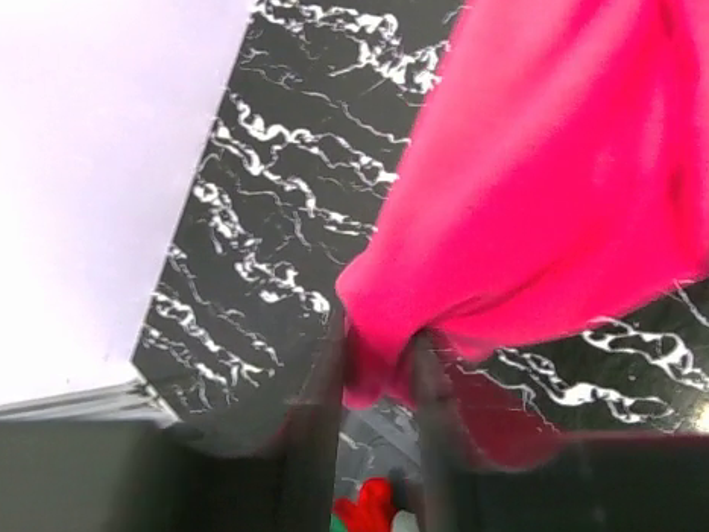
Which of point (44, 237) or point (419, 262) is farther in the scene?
point (44, 237)

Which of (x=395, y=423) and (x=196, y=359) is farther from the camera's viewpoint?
(x=196, y=359)

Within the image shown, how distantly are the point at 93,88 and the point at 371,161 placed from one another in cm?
29.9

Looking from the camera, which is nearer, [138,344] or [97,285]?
[97,285]

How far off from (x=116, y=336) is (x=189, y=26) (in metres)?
0.407

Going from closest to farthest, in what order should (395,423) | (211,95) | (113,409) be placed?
(395,423) < (211,95) < (113,409)

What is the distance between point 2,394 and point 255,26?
526 millimetres

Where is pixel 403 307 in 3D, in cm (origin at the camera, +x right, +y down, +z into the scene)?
(1.2, 1.0, 14.3)

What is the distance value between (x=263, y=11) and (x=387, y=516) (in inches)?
21.88

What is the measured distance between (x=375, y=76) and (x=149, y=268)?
0.399 metres

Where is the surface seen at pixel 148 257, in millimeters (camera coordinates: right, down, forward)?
(-264, -11, 773)

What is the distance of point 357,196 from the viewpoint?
59.4cm

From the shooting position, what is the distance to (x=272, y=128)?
670mm

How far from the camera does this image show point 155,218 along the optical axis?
2.463 feet

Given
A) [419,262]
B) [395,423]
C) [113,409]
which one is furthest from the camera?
[113,409]

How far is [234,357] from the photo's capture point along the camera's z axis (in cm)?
70.4

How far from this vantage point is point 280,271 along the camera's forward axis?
2.165 ft

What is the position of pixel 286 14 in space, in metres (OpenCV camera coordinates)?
(-0.077, -0.284, 0.661)

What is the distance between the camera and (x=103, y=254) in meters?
0.723

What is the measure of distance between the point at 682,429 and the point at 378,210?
12.52 inches

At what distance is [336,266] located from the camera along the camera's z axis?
610 mm

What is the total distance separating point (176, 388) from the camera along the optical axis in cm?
77.2

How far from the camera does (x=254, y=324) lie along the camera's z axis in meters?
0.683
